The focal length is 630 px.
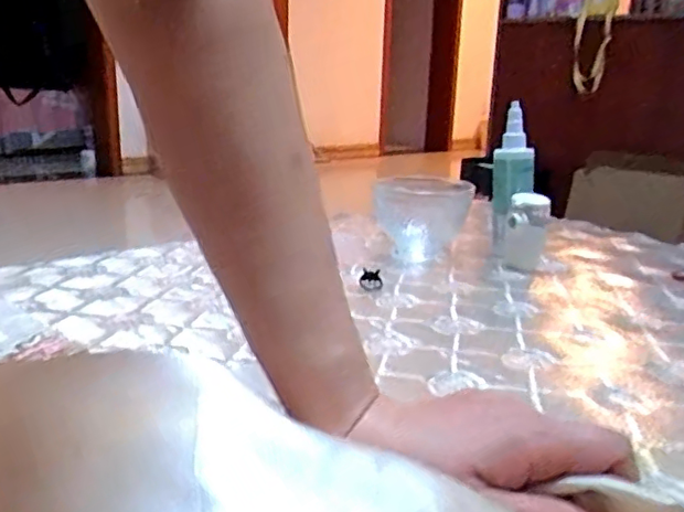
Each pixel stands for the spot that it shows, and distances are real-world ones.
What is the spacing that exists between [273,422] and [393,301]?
11.55 inches

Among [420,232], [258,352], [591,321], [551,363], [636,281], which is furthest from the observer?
[420,232]

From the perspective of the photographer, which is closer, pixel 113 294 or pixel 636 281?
pixel 113 294

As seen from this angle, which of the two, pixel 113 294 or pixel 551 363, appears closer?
pixel 551 363

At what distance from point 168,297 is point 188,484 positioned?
31.3 cm

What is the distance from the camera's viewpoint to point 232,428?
22.6cm

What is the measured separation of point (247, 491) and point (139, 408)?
0.178 feet

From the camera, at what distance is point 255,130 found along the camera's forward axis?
290mm

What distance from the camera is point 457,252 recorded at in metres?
0.667

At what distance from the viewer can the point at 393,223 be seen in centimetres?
64.1

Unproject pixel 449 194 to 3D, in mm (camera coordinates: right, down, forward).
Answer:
(114, -65, 672)

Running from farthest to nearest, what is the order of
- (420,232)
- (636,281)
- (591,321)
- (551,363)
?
(420,232) → (636,281) → (591,321) → (551,363)

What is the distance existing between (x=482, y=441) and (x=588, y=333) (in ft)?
0.806

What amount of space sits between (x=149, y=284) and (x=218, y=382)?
12.14 inches

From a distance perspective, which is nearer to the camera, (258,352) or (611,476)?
(611,476)

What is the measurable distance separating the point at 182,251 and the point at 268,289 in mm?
353

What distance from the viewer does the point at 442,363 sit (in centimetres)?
39.9

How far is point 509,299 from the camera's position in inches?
20.49

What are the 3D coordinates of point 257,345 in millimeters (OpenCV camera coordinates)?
(-38, 41, 288)

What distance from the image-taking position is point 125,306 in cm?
48.0

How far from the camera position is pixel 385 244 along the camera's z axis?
2.130 feet

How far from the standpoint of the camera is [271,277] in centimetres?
28.3

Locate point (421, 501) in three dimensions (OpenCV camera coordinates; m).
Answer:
(0.026, 0.080, 0.206)
